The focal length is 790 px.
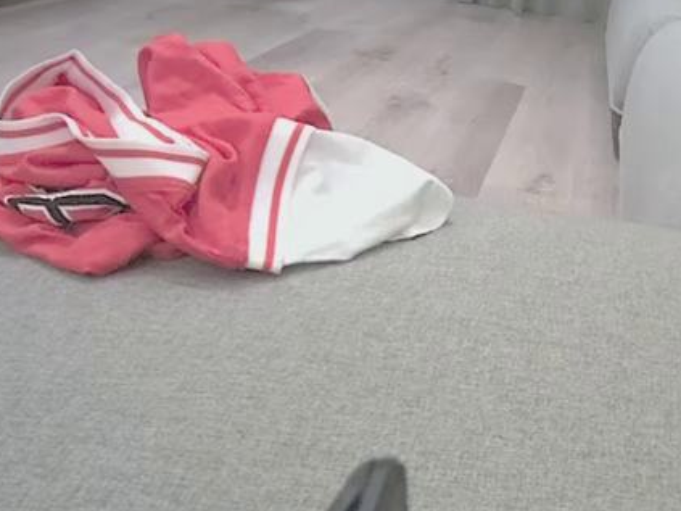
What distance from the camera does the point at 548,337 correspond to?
0.319m

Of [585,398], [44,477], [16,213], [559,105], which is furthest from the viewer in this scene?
[559,105]

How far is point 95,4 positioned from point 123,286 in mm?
2667

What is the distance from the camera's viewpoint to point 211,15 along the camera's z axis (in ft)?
9.318

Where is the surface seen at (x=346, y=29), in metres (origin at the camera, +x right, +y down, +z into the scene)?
(0.042, -0.731, 2.864)

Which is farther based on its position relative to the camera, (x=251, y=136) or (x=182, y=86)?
(x=182, y=86)

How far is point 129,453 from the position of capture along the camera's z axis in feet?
0.866

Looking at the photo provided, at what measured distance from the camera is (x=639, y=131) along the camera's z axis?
1168 mm

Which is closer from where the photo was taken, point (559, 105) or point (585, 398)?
point (585, 398)

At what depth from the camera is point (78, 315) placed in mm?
346

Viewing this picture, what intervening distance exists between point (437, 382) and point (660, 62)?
1.163m

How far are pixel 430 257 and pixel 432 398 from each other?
12.3 cm

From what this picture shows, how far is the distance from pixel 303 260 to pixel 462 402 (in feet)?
0.406

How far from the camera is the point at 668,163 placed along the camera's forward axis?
85.1 cm

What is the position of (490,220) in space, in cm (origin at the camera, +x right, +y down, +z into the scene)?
(8.4, -2.1, 45.3)

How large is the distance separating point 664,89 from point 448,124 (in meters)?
0.857

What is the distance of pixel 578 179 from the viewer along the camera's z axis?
5.499 ft

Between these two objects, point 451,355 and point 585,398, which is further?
point 451,355

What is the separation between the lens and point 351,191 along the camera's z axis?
0.419 meters

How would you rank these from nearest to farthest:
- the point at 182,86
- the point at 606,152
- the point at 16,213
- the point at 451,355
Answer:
the point at 451,355
the point at 16,213
the point at 182,86
the point at 606,152

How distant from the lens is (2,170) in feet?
1.419

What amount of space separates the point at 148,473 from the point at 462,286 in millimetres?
164

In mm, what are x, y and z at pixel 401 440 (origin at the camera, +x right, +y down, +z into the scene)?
(19, 61, 262)
